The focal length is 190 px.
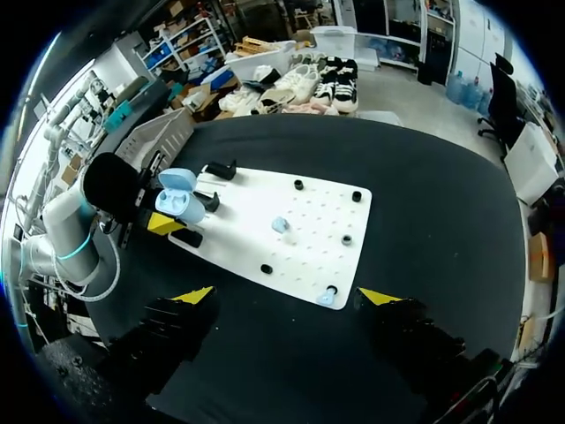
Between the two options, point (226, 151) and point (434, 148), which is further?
point (226, 151)

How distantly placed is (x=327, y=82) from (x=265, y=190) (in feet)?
2.446

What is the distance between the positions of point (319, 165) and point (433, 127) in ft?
5.916

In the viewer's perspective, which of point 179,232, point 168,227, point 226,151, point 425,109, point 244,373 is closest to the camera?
point 168,227

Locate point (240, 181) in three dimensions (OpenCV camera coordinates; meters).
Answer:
(-0.074, -0.065, 0.289)

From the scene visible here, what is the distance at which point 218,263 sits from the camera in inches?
9.49

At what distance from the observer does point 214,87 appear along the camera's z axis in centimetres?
151.9

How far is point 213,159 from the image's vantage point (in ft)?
1.129

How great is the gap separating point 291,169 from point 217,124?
272 millimetres

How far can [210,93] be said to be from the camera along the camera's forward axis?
1.491m

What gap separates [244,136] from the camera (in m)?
0.352

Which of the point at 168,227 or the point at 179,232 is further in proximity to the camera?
the point at 179,232

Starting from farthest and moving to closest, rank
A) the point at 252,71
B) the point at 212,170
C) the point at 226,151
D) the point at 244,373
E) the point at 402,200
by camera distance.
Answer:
the point at 252,71, the point at 226,151, the point at 212,170, the point at 402,200, the point at 244,373

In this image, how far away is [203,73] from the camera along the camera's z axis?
2.219 metres

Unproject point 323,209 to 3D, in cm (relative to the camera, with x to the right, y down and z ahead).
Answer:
(4.8, -1.6, 23.7)

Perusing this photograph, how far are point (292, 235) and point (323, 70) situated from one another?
104.7cm

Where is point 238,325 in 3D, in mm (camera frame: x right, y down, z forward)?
(-62, 134, 209)

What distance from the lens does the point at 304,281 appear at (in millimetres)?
207

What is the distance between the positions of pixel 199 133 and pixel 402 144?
0.463 meters

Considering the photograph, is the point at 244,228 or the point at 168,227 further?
the point at 244,228

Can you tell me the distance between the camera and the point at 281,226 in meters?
0.208

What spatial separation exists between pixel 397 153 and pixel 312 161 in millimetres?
147

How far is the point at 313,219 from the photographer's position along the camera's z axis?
0.235 metres
